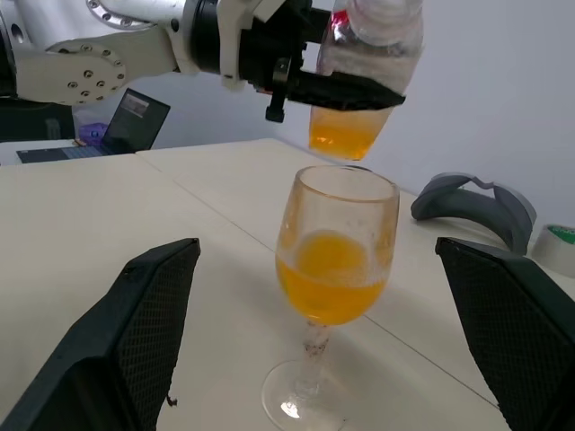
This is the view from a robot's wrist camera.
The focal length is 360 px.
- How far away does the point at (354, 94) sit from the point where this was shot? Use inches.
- I'd estimate 8.9 inches.
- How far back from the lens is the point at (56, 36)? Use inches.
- Around 7.9 inches.
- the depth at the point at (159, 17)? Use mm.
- Roughly 220 millimetres.
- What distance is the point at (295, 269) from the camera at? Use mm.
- Roughly 200 millimetres.
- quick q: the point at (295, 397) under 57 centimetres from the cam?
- yes
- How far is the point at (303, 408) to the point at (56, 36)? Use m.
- My estimate is 0.289 metres.
